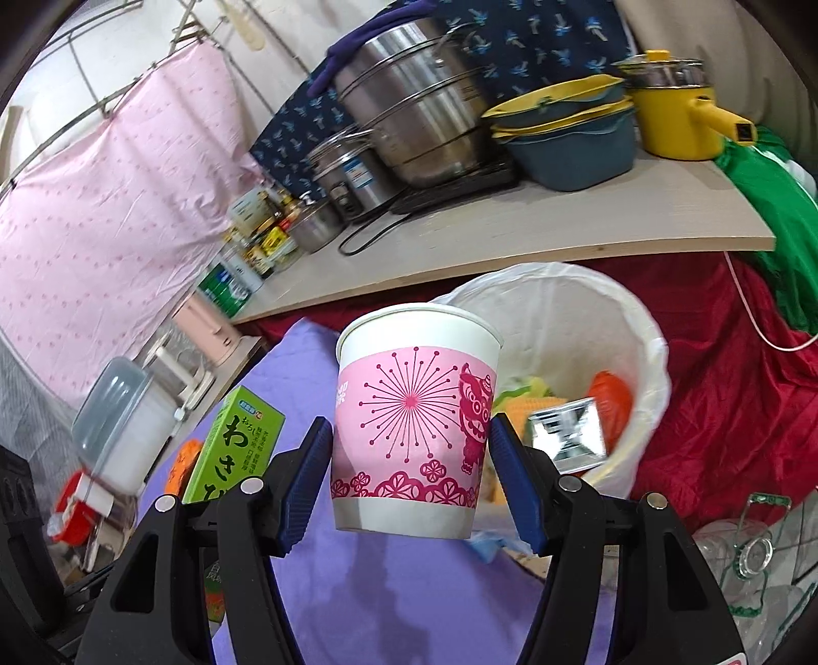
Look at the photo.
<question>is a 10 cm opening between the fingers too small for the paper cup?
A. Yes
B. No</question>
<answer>B. No</answer>
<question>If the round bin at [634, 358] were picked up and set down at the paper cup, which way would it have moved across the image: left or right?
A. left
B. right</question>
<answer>A. left</answer>
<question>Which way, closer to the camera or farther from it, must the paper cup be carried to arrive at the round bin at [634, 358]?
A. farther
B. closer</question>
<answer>A. farther</answer>
